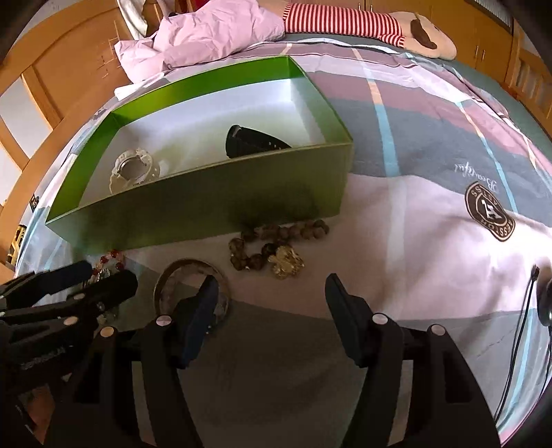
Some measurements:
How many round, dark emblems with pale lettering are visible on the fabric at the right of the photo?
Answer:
One
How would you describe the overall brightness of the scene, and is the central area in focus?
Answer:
Adequately lit and in focus
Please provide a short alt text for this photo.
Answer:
A black gripper reaches towards beaded jewellery beside an open green box on a striped bedsheet.
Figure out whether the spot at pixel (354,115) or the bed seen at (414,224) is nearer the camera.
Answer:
The bed seen at (414,224)
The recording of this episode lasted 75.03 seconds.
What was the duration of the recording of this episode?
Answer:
The recording lasted 75.03 seconds.
